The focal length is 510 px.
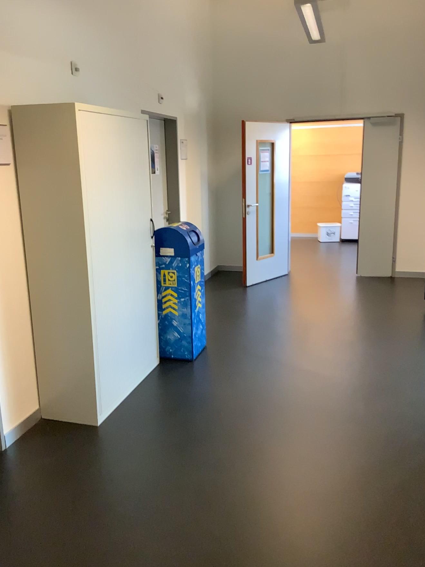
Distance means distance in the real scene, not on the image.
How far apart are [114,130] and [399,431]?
97.4 inches

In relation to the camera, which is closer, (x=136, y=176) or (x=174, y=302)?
(x=136, y=176)

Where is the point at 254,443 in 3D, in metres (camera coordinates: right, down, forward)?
(0.24, 0.90, 2.94)

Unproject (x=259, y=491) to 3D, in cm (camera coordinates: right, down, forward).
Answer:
(23, 100, 252)

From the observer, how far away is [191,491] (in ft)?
8.31

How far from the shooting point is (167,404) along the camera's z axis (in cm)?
343

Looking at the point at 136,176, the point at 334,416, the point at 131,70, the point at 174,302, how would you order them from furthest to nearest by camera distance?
1. the point at 131,70
2. the point at 174,302
3. the point at 136,176
4. the point at 334,416

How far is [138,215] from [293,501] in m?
2.15

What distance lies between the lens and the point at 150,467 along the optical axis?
273 centimetres

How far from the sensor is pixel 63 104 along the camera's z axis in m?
2.85

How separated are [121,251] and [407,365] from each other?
7.51 feet

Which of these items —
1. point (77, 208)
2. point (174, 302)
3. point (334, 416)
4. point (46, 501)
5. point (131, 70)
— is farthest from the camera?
point (131, 70)

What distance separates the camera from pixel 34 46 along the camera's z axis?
2993 millimetres

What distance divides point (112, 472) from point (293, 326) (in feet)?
8.60

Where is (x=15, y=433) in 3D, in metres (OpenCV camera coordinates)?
(-1.16, 0.88, 3.04)

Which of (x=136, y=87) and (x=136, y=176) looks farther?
(x=136, y=87)

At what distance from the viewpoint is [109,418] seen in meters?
3.25

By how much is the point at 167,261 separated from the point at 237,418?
1.34 meters

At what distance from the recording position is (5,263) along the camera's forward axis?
2849 mm

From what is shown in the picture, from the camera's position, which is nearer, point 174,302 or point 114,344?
point 114,344

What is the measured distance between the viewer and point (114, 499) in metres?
2.48

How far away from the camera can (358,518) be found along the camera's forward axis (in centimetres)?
233

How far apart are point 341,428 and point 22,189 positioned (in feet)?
7.60
